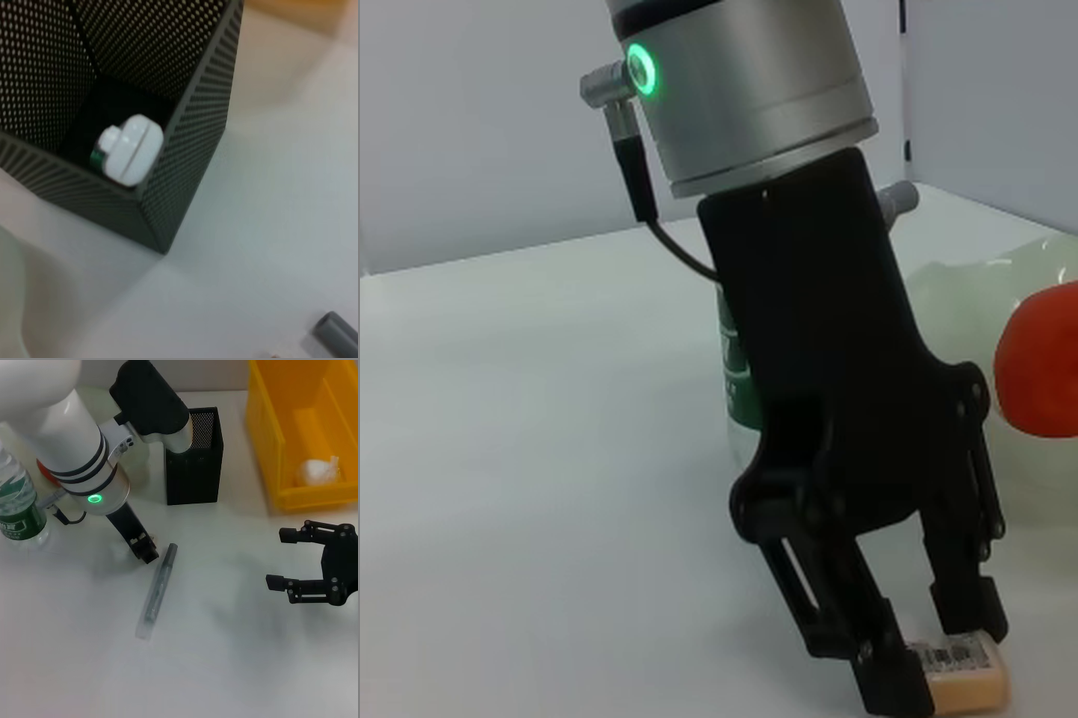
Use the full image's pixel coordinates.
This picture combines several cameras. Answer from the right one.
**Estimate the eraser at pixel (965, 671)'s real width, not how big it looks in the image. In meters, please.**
0.023 m

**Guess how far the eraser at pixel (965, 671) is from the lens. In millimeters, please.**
355 mm

